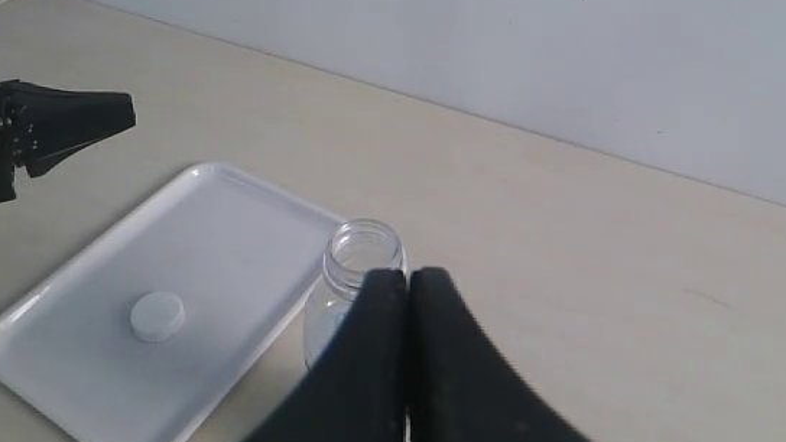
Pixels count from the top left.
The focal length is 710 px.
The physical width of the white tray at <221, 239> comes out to 10.1 inches.
